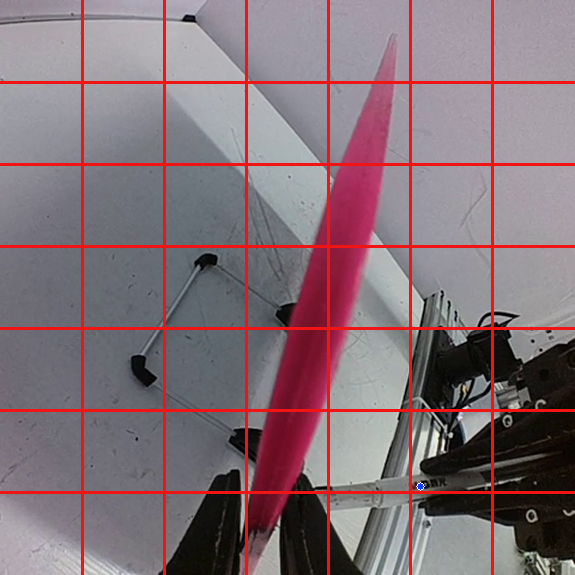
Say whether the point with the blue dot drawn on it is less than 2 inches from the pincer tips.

No.

